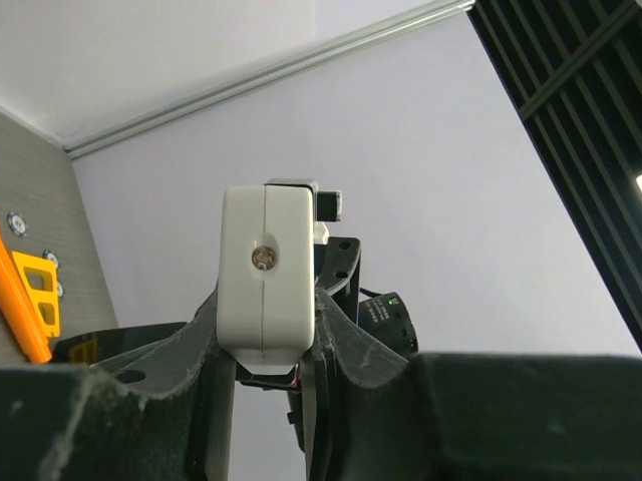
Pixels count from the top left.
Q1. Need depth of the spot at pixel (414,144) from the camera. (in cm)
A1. about 93.3cm

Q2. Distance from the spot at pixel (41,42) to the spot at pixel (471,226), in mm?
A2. about 831mm

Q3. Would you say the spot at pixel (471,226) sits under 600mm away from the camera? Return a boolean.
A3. false

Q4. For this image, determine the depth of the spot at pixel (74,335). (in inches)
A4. about 26.0in

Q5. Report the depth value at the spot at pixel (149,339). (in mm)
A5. about 585mm

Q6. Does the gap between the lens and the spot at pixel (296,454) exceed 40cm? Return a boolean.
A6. true

